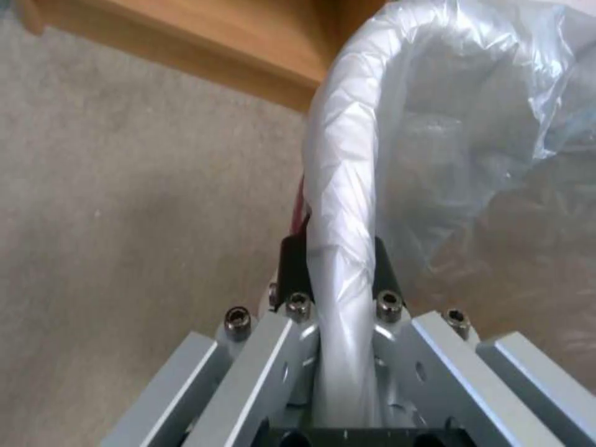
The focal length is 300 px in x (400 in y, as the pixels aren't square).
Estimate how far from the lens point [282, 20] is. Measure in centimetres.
42.2
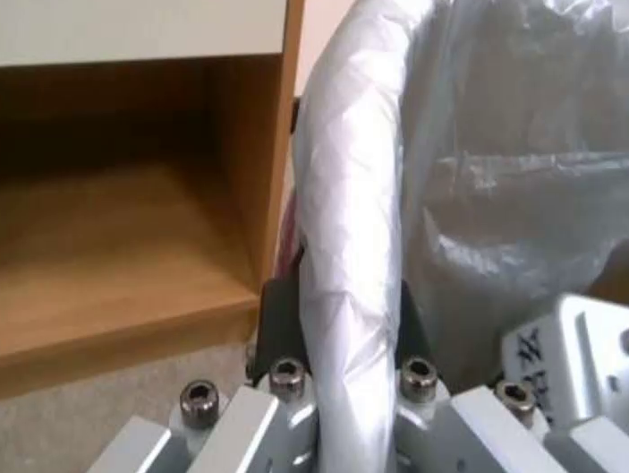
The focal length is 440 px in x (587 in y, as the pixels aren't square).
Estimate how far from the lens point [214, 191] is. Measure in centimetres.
54.8
